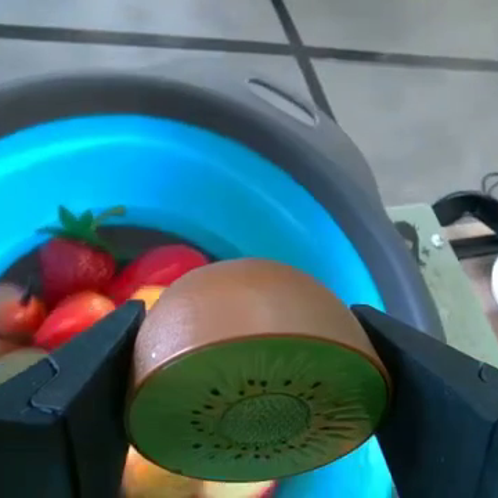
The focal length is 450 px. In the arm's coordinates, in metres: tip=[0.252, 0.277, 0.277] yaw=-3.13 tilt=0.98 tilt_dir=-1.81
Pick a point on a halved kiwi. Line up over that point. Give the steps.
Halved kiwi: at (260, 394)
Going straight down, the gripper lands at: (247, 330)
Error right in the image ≈ -0.008 m (measured parallel to the ground, though from here the point appears right of the landing spot)
Error up in the image ≈ -0.023 m
Image right, in the arm's axes = (cos(yaw), sin(yaw)) = (cos(-3.13), sin(-3.13)) = (-1.000, -0.012)
Image up, in the arm's axes = (-sin(yaw), cos(yaw)) = (0.012, -1.000)
Move = error right · image right + error up · image up = -0.008 · (-1.000, -0.012) + (-0.023) · (0.012, -1.000) = (0.008, 0.023) m
New position = tip + move = (0.252, 0.277) + (0.008, 0.023) = (0.260, 0.300) m
Length of the move = √(0.008² + 0.023²) = 0.024 m
Already lined up (within 0.02 m)? 0.024 ≥ 0.02, so no
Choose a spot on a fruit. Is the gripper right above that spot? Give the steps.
Fruit: at (85, 306)
Going straight down, the gripper lands at: (247, 330)
Error right in the image ≈ -0.036 m
Error up in the image ≈ 0.031 m
Image right, in the arm's axes = (cos(yaw), sin(yaw)) = (cos(-3.13), sin(-3.13)) = (-1.000, -0.012)
Image up, in the arm's axes = (-sin(yaw), cos(yaw)) = (0.012, -1.000)
Move = error right · image right + error up · image up = -0.036 · (-1.000, -0.012) + 0.031 · (0.012, -1.000) = (0.036, -0.031) m
New position = tip + move = (0.252, 0.277) + (0.036, -0.031) = (0.288, 0.246) m
Length of the move = √(0.036² + (-0.031)²) = 0.048 m
Lined up (within 0.02 m)? 0.048 ≥ 0.02, so no
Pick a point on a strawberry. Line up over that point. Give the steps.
Strawberry: at (79, 263)
Going straight down, the gripper lands at: (247, 330)
Error right in the image ≈ -0.040 m
Error up in the image ≈ 0.053 m
Image right, in the arm's axes = (cos(yaw), sin(yaw)) = (cos(-3.13), sin(-3.13)) = (-1.000, -0.012)
Image up, in the arm's axes = (-sin(yaw), cos(yaw)) = (0.012, -1.000)
Move = error right · image right + error up · image up = -0.040 · (-1.000, -0.012) + 0.053 · (0.012, -1.000) = (0.041, -0.053) m
New position = tip + move = (0.252, 0.277) + (0.041, -0.053) = (0.293, 0.224) m
Length of the move = √(0.041² + (-0.053)²) = 0.067 m
Already lined up (within 0.02 m)? 0.067 ≥ 0.02, so no
